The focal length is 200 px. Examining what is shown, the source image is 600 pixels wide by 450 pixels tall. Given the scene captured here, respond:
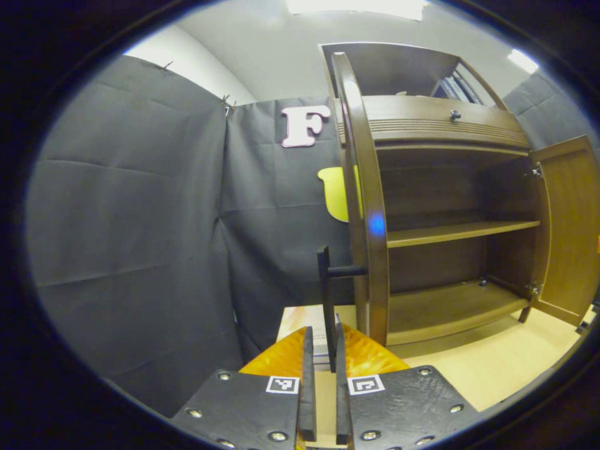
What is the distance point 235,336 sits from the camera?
0.854m

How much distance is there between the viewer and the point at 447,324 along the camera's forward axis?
0.386 metres

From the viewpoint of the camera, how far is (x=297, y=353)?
88 millimetres

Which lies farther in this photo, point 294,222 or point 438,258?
point 294,222

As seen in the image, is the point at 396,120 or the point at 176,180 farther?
the point at 176,180

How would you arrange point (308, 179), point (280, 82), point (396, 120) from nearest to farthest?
point (396, 120) < point (308, 179) < point (280, 82)

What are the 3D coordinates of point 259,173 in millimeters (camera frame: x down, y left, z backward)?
(-321, 230, -1059)

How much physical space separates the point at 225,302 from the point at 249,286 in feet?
0.609

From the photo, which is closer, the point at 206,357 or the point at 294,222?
the point at 206,357

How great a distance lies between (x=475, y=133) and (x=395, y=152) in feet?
0.814

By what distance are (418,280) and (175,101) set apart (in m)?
1.517

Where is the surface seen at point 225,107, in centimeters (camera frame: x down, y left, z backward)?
(-94.2, 55.7, -113.4)

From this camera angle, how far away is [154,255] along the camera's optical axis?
59.9 centimetres

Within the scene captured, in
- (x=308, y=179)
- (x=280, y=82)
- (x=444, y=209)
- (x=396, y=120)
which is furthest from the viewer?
(x=280, y=82)

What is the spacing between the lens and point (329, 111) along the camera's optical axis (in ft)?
3.367

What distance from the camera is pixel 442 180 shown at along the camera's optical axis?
0.608 metres

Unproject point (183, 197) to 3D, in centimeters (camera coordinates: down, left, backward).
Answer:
(-14.1, 52.6, -78.7)

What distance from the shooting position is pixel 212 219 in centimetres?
95.6

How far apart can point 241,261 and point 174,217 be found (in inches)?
17.94

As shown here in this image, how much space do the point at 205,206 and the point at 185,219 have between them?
0.529 ft

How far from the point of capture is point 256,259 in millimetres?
1056

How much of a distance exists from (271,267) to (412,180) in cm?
82.8

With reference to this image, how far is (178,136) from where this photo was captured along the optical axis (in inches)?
30.03
